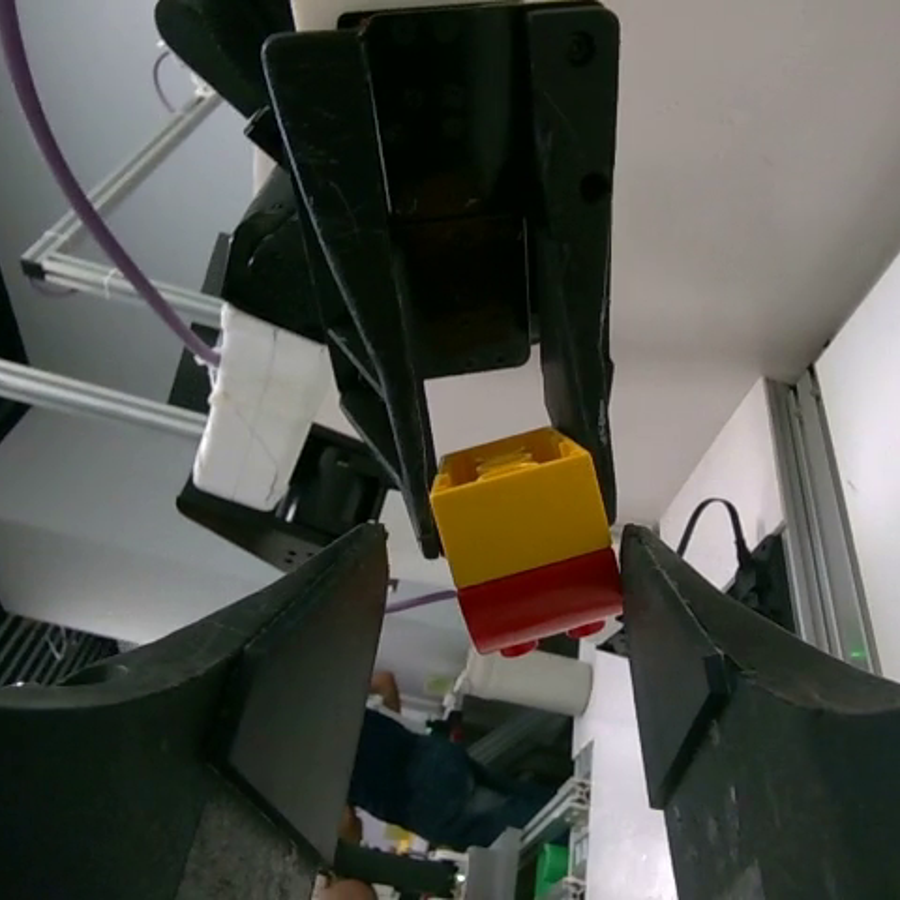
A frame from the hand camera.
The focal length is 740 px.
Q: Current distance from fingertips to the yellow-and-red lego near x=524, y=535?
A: It's 11 mm.
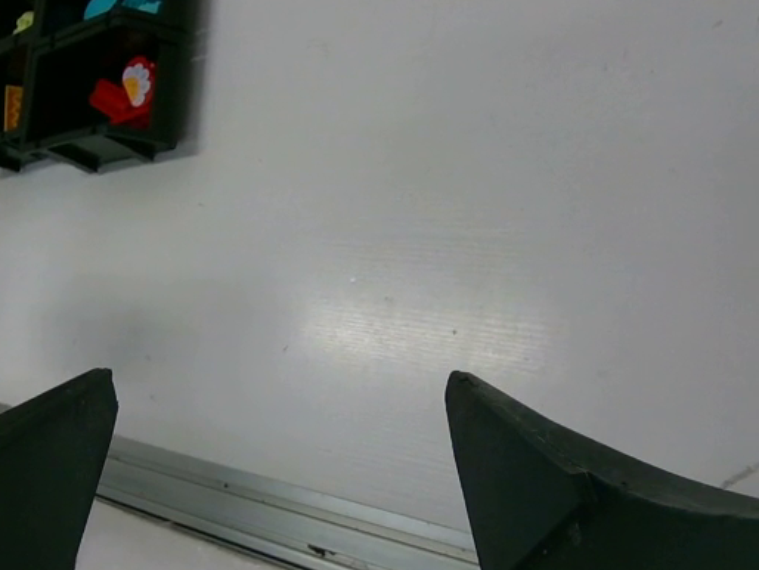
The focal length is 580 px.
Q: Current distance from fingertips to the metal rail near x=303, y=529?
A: It's 357 mm.
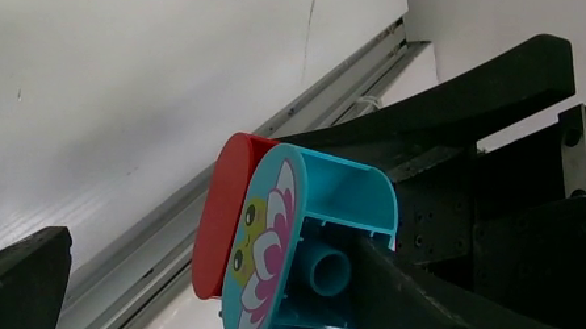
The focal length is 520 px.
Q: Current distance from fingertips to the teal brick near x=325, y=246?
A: It's 34 mm.
